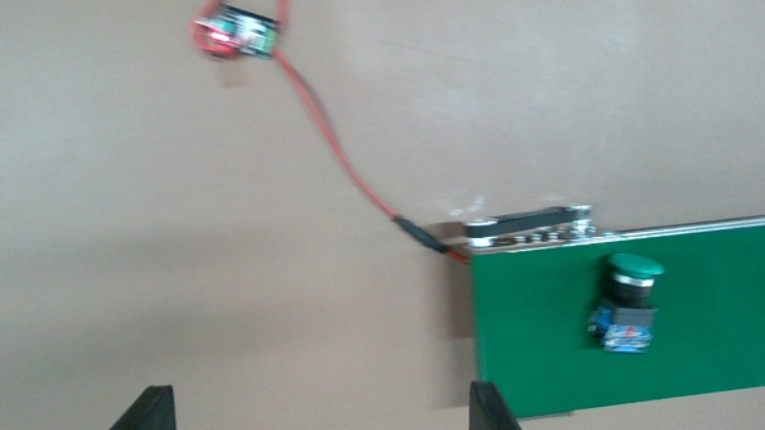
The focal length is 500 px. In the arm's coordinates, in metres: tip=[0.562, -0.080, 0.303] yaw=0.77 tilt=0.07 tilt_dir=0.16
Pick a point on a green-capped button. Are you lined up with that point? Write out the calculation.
Green-capped button: at (634, 265)
Where the gripper would land: (327, 230)
Offset right in the picture ≈ 0.254 m
Offset up in the picture ≈ -0.024 m
Picture right, in the arm's axes = (cos(yaw), sin(yaw)) = (cos(0.77), sin(0.77)) = (0.718, 0.696)
Picture up, in the arm's axes = (-sin(yaw), cos(yaw)) = (-0.696, 0.718)
Move = offset right × picture right + offset up × picture up = 0.254 × (0.718, 0.696) + (-0.024) × (-0.696, 0.718) = (0.199, 0.160) m
Goal = tip + move = (0.562, -0.080) + (0.199, 0.160) = (0.761, 0.080) m
Distance to move = √(0.199² + 0.160²) = 0.255 m
Lined up (within 0.02 m)? 0.255 ≥ 0.02, so no
